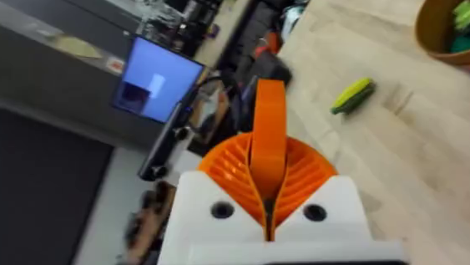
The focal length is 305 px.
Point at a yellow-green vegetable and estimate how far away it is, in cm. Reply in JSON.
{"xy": [351, 92], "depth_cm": 55.9}
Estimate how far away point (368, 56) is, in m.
0.615
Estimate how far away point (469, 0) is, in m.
0.386
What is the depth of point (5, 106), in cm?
279.4
